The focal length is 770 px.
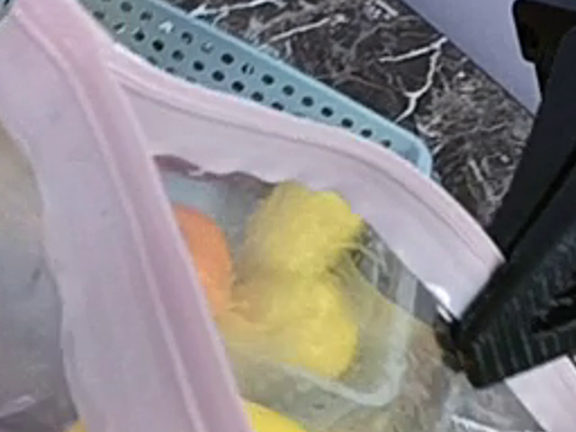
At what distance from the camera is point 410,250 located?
14.6 cm

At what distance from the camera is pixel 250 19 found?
648 millimetres

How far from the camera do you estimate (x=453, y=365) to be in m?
0.150

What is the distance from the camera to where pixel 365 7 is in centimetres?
74.0

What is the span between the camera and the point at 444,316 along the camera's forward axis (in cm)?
14.8

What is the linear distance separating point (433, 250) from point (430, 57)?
0.624 metres

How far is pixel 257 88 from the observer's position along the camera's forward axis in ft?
1.648

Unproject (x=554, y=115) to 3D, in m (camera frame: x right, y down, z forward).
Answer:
(0.056, -0.021, 0.154)

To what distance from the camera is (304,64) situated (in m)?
0.644

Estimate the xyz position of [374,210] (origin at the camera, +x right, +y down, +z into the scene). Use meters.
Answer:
(0.016, -0.001, 0.142)

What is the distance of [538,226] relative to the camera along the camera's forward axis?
5.64 inches

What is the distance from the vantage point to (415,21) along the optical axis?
766 millimetres

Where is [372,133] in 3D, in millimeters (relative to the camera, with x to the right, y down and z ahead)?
(55, -54, 505)
